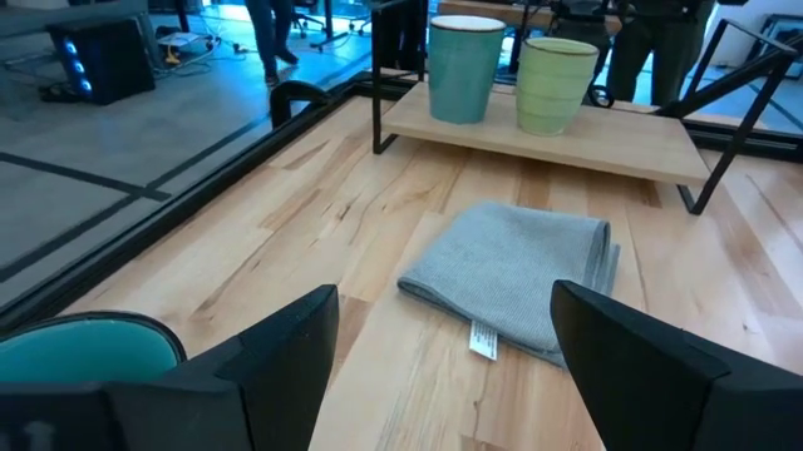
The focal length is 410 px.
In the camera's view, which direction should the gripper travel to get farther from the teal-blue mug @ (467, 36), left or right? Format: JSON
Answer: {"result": "left"}
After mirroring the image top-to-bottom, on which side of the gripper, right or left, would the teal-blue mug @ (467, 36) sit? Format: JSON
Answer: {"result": "right"}
